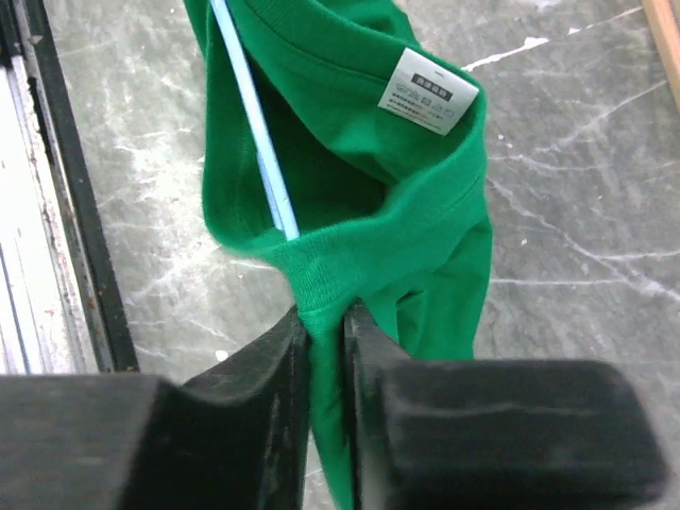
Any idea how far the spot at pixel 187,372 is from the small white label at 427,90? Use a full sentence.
The segment joining the spot at pixel 187,372 and the small white label at 427,90 has a length of 31.0 cm.
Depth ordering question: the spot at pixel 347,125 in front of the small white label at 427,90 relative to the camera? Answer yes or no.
no
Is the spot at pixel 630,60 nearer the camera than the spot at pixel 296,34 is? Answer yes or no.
no
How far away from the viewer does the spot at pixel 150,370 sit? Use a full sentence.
From the viewpoint of this photo, the spot at pixel 150,370 is 35.9 cm away.
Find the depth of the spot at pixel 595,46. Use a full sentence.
The spot at pixel 595,46 has a depth from the camera of 36.4 cm.
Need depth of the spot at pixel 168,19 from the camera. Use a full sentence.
The camera is separated from the spot at pixel 168,19 by 39.0 cm.
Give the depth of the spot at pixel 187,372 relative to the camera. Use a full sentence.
From where the picture was taken, the spot at pixel 187,372 is about 35.6 cm away.
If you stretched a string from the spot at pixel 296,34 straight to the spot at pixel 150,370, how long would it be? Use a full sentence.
In the real scene, the spot at pixel 296,34 and the spot at pixel 150,370 are separated by 32.0 cm, point to point.
